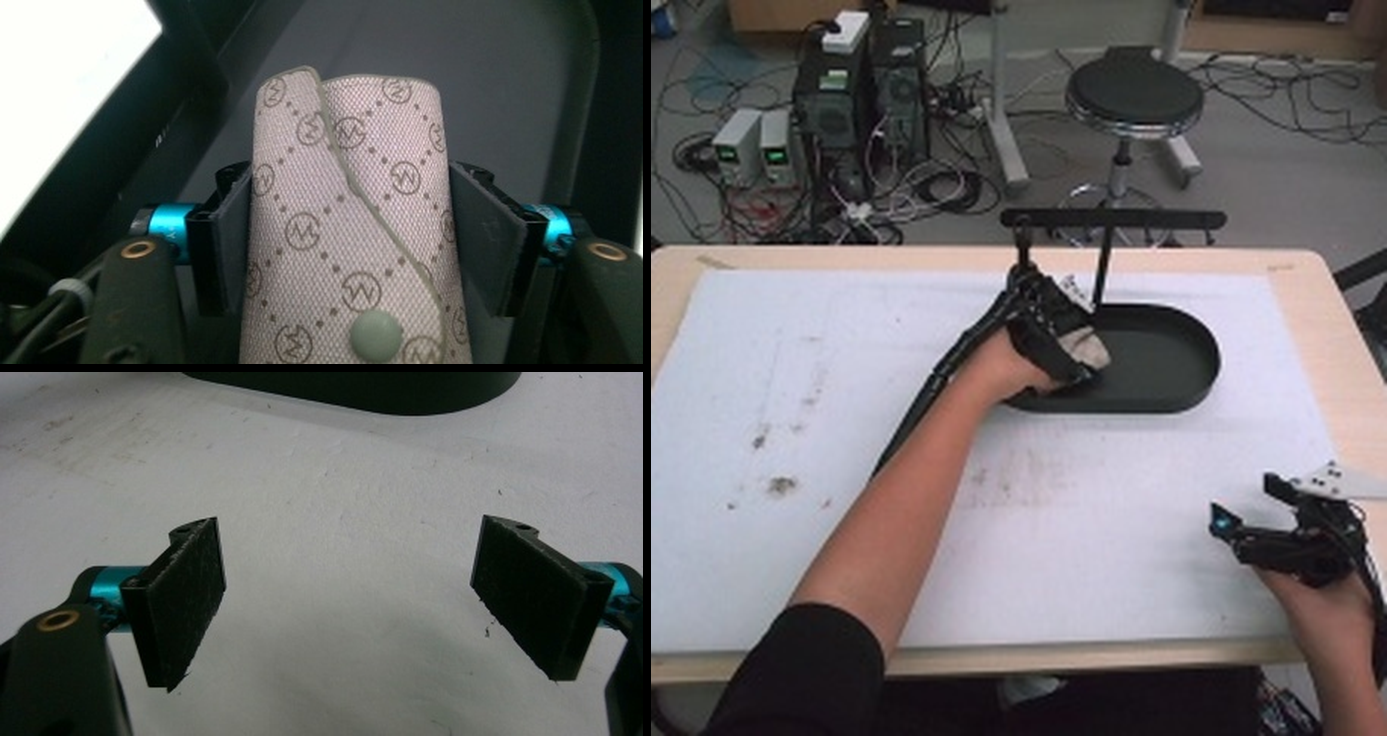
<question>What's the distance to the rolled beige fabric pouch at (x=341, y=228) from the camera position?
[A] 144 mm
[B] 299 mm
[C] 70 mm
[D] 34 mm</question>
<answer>C</answer>
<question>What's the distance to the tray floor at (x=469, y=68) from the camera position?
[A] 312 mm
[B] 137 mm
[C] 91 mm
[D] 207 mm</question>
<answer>B</answer>
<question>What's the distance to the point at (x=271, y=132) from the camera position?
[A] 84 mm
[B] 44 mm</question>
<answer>A</answer>
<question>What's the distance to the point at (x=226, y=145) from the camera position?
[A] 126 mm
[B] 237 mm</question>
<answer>A</answer>
